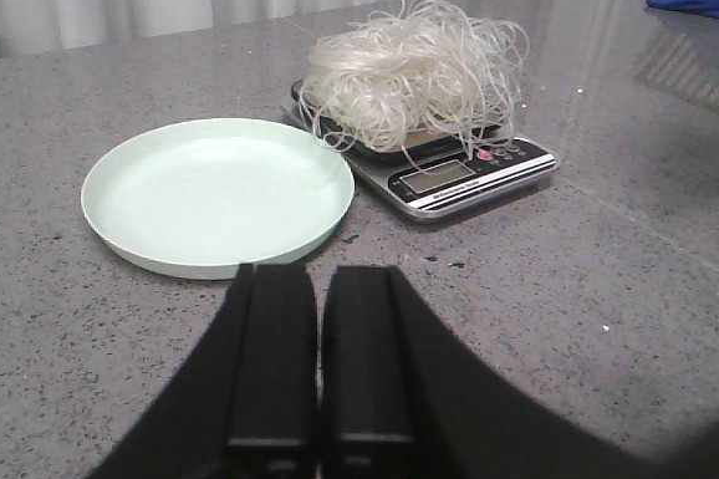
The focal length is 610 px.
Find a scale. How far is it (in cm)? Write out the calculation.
Position in the image: (447, 183)
Edge pixels: (358, 177), (545, 177)
Size in pixels = 545 - 358 = 187 px
Real size ~ 13.7 cm
Distance = focal length * real size / size in pixels = 610 * 13.7 / 187 = 44.7 cm
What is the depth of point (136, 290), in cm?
35.5
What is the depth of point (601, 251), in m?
0.40
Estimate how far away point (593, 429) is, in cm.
28.6
